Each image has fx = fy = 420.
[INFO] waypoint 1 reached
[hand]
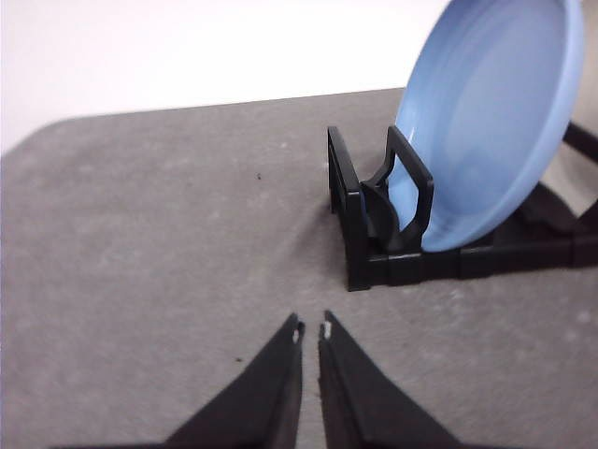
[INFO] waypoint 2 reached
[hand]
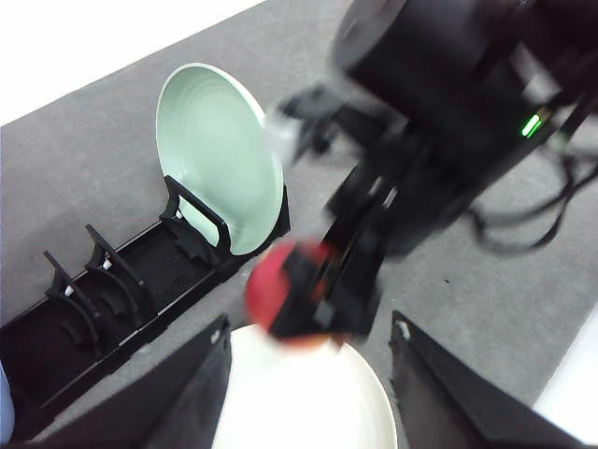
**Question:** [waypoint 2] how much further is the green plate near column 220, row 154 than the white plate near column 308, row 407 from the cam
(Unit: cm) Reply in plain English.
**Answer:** Roughly 8.1 cm farther from the camera.

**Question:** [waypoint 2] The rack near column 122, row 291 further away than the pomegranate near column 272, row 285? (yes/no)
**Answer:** Yes.

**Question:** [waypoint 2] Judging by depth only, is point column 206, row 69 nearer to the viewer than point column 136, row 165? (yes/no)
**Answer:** Yes.

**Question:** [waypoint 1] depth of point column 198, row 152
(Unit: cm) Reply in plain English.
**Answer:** I'd estimate 53.2 cm.

